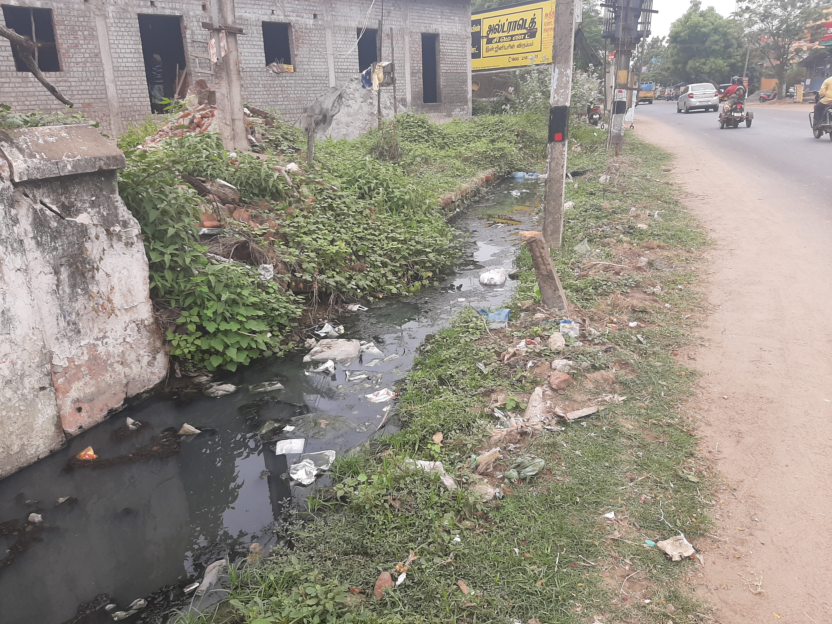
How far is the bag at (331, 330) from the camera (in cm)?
460.4
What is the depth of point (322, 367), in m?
3.96
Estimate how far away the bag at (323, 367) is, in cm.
398.9
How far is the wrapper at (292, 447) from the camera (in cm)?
310.3
